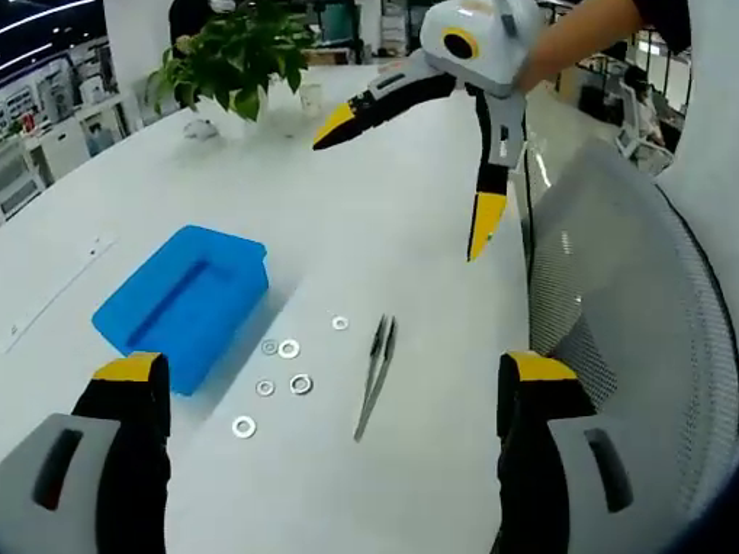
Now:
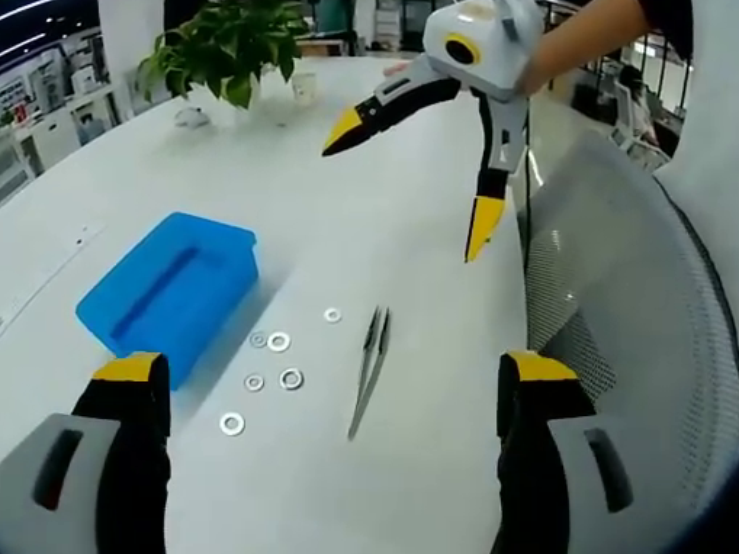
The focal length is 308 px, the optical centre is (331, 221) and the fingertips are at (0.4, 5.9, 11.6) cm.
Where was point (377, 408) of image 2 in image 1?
[383, 411]
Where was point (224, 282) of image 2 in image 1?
[235, 292]
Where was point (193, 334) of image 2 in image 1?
[206, 343]
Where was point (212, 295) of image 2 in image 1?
[224, 305]
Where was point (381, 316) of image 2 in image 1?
[386, 324]
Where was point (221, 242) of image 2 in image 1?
[232, 254]
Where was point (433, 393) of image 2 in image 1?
[437, 397]
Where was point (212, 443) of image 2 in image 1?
[224, 445]
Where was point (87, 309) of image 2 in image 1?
[103, 318]
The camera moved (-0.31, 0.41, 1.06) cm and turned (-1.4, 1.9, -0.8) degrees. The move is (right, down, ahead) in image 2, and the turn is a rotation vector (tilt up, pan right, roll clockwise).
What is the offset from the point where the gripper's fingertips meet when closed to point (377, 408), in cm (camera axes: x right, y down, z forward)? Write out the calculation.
Match in image 1: (383, 411)
Lens distortion: too large to triangulate
Depth by eye ~ 19.6 cm
Right of the camera ~ 3.4 cm
Down from the camera ~ 13.9 cm
From the fingertips = (right, down, depth) - fingertips = (3.4, 13.9, 19.6) - (0.4, 5.9, 11.6) = (3.0, 8.0, 8.0) cm
Between the fingers? no
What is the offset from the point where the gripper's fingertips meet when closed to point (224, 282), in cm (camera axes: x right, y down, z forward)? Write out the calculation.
Match in image 1: (235, 292)
Lens distortion: small
Without the rotation = (235, 292) rotated by (1.4, -1.9, 0.8) degrees = (223, 283)
Disparity in x = 223 - 224 = -1 px, too small to triangulate
Depth by eye ~ 25.3 cm
Right of the camera ~ -9.3 cm
Down from the camera ~ 5.3 cm
From the fingertips = (right, down, depth) - fingertips = (-9.3, 5.3, 25.3) - (0.4, 5.9, 11.6) = (-9.7, -0.6, 13.7) cm
Between the fingers? no
